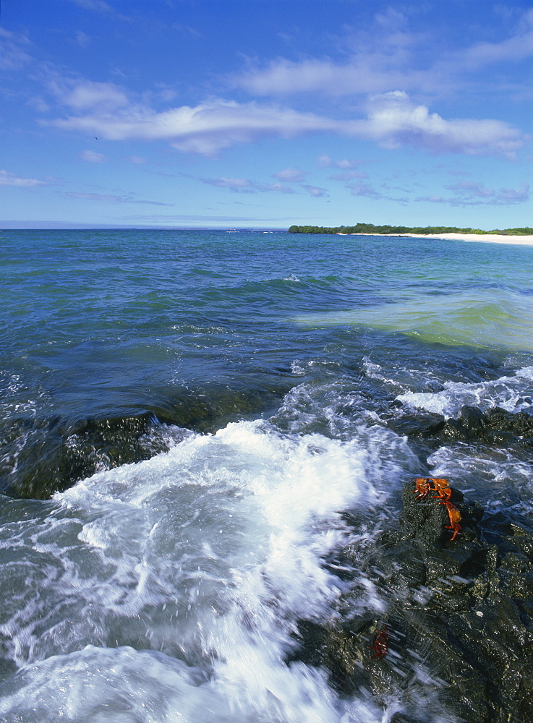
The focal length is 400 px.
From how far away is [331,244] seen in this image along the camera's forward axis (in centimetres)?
6366

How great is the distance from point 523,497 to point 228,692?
3.42m

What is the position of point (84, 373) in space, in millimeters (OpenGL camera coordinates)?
(-3473, -227, -7633)

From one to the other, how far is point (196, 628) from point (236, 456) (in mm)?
2324

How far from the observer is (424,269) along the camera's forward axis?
3062cm

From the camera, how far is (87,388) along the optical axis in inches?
270

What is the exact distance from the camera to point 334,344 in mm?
9867

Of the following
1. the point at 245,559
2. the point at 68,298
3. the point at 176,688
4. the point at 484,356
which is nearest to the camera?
the point at 176,688

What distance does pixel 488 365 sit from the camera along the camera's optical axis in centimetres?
854

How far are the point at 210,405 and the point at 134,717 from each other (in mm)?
4263

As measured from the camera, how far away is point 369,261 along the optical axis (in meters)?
35.2

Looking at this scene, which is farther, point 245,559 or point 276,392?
point 276,392

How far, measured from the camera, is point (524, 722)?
229 cm

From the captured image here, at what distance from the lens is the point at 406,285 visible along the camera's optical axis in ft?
71.5

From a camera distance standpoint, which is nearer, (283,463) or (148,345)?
(283,463)

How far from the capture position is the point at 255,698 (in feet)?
8.42

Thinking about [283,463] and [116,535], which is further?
[283,463]

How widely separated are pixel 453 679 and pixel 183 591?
201cm

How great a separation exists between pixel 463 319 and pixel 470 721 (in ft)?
40.1

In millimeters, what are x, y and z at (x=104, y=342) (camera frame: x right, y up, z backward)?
(-3909, 462, -9664)

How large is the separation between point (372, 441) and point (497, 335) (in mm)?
7950

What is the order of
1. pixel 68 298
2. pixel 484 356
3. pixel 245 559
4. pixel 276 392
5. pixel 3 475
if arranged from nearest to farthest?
pixel 245 559 < pixel 3 475 < pixel 276 392 < pixel 484 356 < pixel 68 298

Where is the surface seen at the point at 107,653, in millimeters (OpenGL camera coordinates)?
(-1122, -2058, -2824)
